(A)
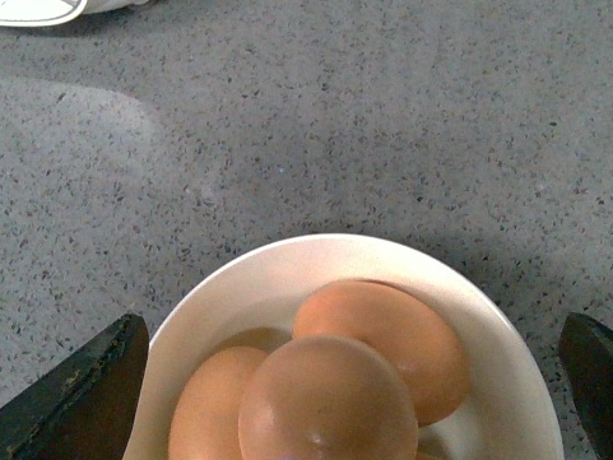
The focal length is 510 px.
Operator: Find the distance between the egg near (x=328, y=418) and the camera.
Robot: Approximately 10 cm.
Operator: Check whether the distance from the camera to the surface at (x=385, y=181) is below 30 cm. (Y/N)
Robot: Y
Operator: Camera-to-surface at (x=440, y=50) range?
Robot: It's 26 cm away.
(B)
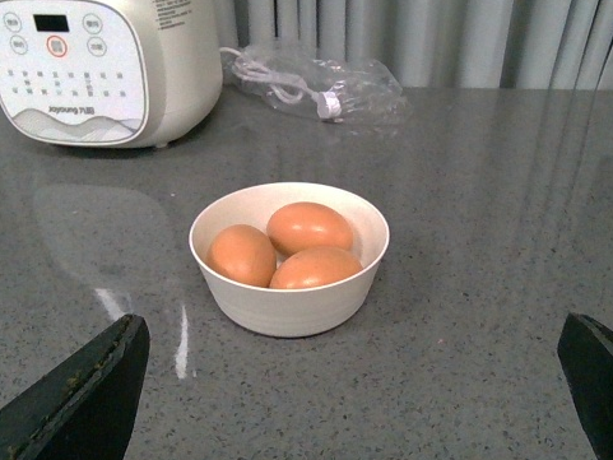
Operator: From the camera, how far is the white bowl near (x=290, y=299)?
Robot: Roughly 26 cm from the viewpoint.
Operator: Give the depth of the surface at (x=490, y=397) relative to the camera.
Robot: That's 26 cm.
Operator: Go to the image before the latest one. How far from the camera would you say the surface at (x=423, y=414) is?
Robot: It's about 15 cm away.
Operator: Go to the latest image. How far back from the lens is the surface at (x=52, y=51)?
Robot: Somewhere near 44 cm.
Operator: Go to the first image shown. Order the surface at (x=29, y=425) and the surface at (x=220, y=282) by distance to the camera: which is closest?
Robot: the surface at (x=29, y=425)
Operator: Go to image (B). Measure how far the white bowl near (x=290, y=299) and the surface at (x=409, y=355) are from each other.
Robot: Around 8 cm.
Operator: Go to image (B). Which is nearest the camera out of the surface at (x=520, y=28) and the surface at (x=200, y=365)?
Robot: The surface at (x=200, y=365) is in front.
